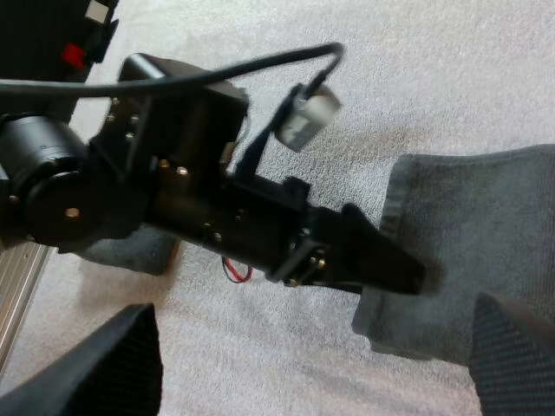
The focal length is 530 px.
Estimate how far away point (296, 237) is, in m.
0.320
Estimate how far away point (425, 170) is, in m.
0.440
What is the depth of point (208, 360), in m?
0.482
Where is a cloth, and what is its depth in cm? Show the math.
Pixel: (474, 217)
Endpoints: (453, 157), (453, 361)
Apparent size = 361 - 157 = 204 px
Physical size ≈ 16.2 cm
Depth = focal length × physical size / apparent size = 530 × 16.2 / 204 = 42.1 cm
